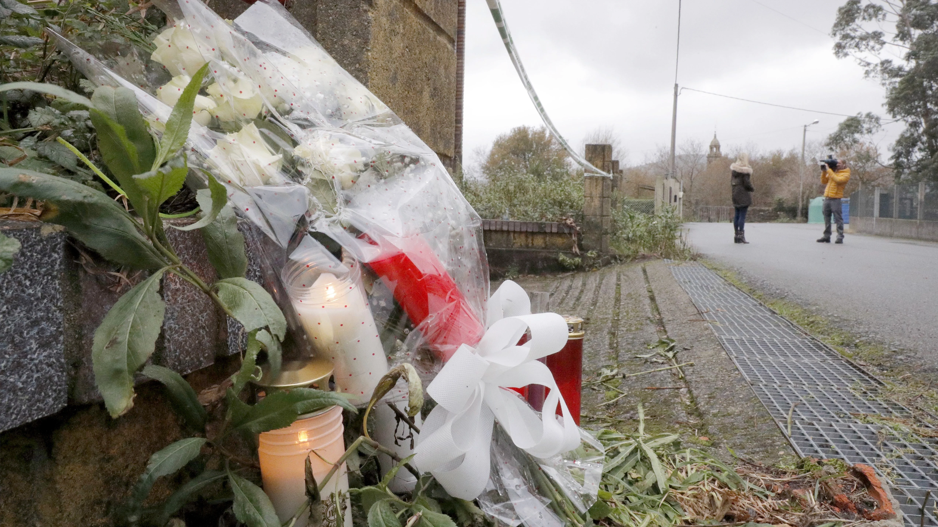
> Looking at the red votive candle at 426,293, how wide is it?
5.8 cm
> 4 cm of clearance, enough for the lit candle in glass jar at 339,323? (Y/N)
N
> How wide should I open the fingers to get around the white ribbon?
14.7 cm
> Okay, and how long is the gold candle lid at 298,374?
6.8 cm
